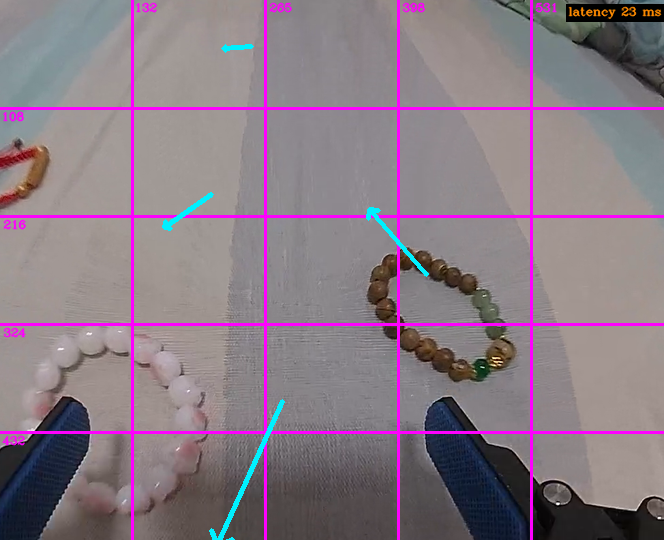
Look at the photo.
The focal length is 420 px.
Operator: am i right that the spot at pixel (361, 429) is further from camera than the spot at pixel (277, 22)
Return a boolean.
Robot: False
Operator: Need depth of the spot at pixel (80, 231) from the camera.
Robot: 17.5 centimeters.
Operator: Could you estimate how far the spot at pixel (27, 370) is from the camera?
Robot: 13.2 centimeters.
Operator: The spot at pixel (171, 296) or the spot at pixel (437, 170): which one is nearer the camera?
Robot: The spot at pixel (171, 296).
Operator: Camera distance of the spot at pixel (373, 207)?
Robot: 20.5 centimeters.
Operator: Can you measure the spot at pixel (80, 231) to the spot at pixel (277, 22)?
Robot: 28.7 centimeters.
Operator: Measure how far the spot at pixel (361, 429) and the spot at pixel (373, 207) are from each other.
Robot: 10.8 centimeters.
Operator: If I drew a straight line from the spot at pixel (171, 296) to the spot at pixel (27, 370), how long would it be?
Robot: 6.9 centimeters.
